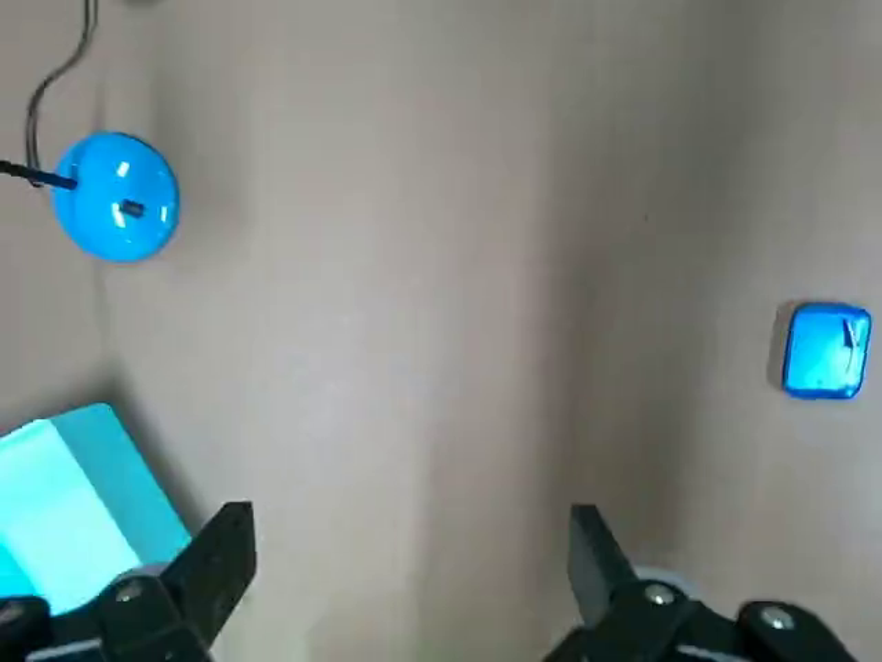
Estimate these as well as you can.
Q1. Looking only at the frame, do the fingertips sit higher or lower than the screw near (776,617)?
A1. higher

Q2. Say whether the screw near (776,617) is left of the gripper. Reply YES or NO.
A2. NO

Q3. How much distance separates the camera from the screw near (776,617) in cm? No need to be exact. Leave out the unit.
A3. 9

